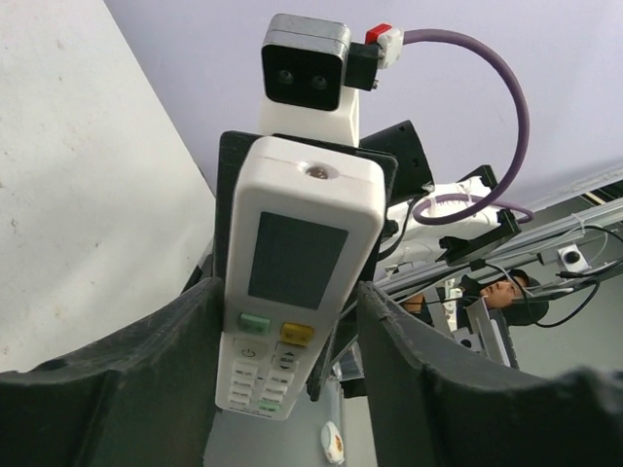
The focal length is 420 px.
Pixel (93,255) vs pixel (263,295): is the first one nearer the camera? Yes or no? No
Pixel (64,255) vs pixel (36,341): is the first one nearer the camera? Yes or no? No
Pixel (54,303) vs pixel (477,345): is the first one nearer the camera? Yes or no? Yes
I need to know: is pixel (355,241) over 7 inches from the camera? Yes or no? No
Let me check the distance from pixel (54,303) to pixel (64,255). 2 inches
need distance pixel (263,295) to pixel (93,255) 14 inches
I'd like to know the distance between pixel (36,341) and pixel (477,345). 30 inches
